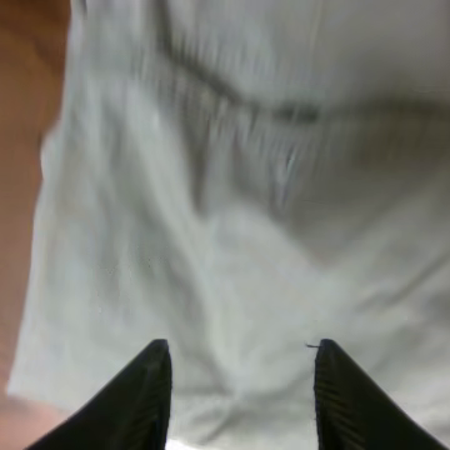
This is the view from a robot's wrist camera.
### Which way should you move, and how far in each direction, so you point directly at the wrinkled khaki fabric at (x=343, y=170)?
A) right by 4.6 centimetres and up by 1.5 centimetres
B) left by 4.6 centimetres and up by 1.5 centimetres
A) right by 4.6 centimetres and up by 1.5 centimetres

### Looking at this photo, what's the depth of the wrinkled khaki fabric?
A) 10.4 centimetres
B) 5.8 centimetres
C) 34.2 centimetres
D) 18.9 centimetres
D) 18.9 centimetres

